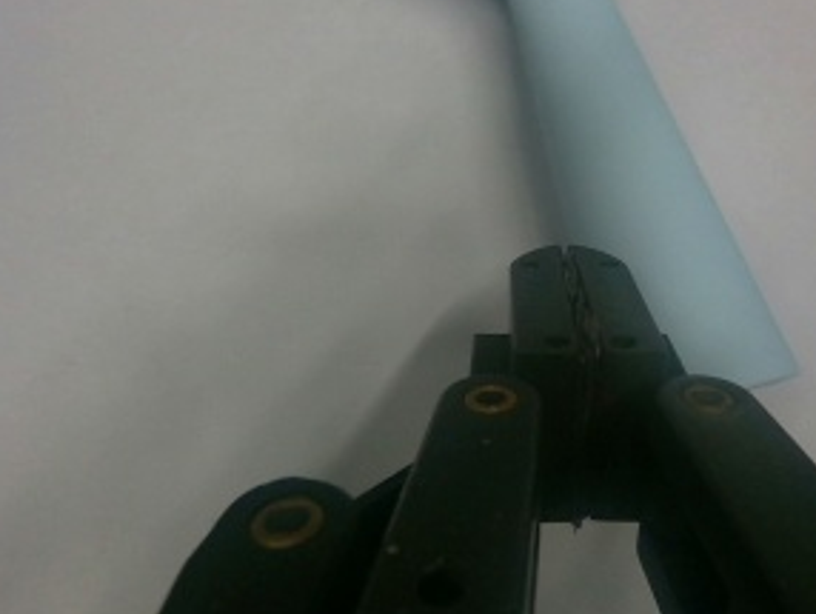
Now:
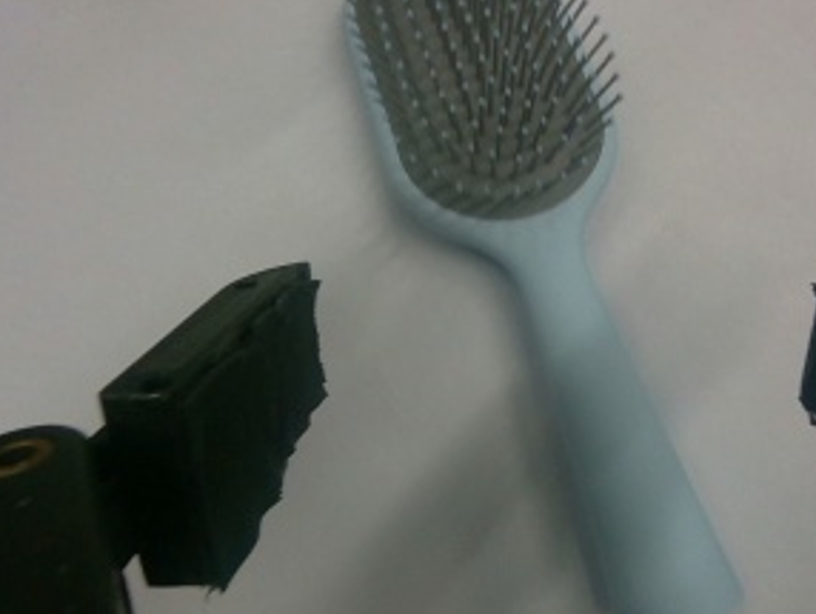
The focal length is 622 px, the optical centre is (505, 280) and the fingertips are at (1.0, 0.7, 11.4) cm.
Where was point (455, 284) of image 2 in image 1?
[439, 11]
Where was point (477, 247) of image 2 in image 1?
out of view
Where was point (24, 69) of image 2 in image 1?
out of view
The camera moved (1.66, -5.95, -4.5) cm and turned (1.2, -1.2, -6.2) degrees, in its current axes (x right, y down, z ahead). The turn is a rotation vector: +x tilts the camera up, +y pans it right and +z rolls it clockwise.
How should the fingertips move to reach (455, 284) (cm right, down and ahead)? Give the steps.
Match in image 1: (439, 11)
Lens distortion: small
Corrected for the turn = (439, 11) rotated by (-1.2, 1.2, 6.2) degrees = (481, 22)
Parallax in y = 22 - 284 = -262 px
Pixels from centre = 22 - 280 = -258 px
Depth = (focal length × move down - pixels from centre × move ahead) / parallax = (622 × (-5.95) - (-258) × (-4.5)) / (-262) = (-3700.9 - 1161) / (-262) = -4861.9 / (-262) = 18.6 cm
Right of the camera = (x - centre x) × depth / focal length = (455 - 505) × 18.6 / 622 = -1.5 cm
Down from the camera = (y - centre y) × depth / focal length = (284 - 280) × 18.6 / 622 = 0.1 cm
Offset = (right, down, depth) - fingertips = (-1.5, 0.1, 18.6) - (1.0, 0.7, 11.4) = (-2.5, -0.6, 7.2) cm
Between the fingers? no
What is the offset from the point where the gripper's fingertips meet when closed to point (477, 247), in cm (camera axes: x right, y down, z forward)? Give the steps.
Match in image 1: out of view, so can't triangulate
Depth ≈ 18.0 cm
Right of the camera = (x - centre x) × depth / focal length = (477 - 505) × 18.0 / 622 = -0.8 cm
Down from the camera = (y - centre y) × depth / focal length = (247 - 280) × 18.0 / 622 = -1.0 cm
Offset = (right, down, depth) - fingertips = (-0.8, -1.0, 18.0) - (1.0, 0.7, 11.4) = (-1.8, -1.7, 6.6) cm
Between the fingers? no
